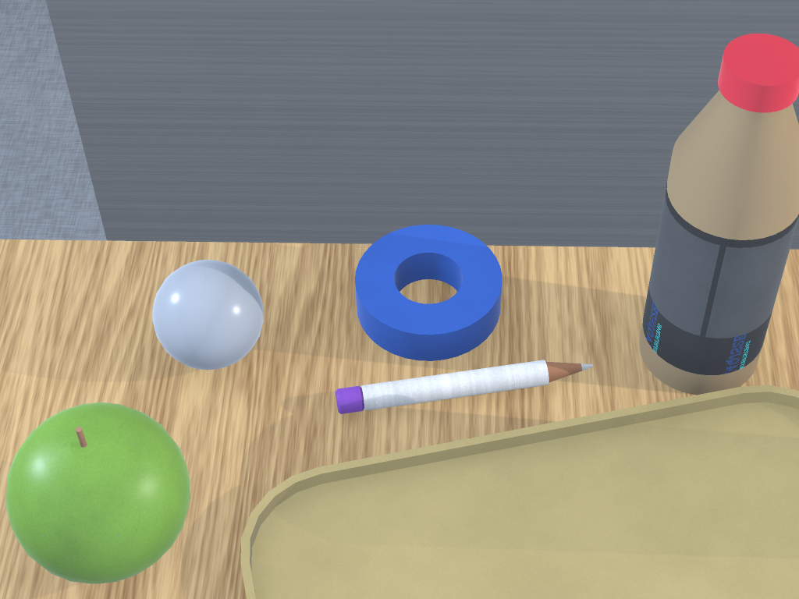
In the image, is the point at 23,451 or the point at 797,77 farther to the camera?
the point at 23,451

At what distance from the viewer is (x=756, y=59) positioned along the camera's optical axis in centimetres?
52.3

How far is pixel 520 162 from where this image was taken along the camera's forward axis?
3.521 feet

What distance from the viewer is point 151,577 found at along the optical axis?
58.0 centimetres

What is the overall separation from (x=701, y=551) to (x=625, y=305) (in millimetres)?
136

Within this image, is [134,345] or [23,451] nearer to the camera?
[23,451]

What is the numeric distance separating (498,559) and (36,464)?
188 millimetres

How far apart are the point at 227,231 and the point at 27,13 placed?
1204mm

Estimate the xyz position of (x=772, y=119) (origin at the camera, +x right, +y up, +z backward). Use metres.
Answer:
(0.140, 0.067, -0.530)

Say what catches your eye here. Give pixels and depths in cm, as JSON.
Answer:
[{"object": "marker", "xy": [452, 385], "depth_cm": 62.9}]

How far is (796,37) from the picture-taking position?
3.199ft

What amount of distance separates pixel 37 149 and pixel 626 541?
1565mm

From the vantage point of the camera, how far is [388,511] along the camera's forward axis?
59.5 cm

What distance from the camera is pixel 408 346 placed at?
64.5cm

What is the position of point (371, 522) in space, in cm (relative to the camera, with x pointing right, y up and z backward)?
(-1.2, -9.3, -59.1)

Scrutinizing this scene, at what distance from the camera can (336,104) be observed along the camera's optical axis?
1.036 m

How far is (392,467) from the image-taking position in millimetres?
607

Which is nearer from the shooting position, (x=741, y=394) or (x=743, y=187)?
(x=743, y=187)
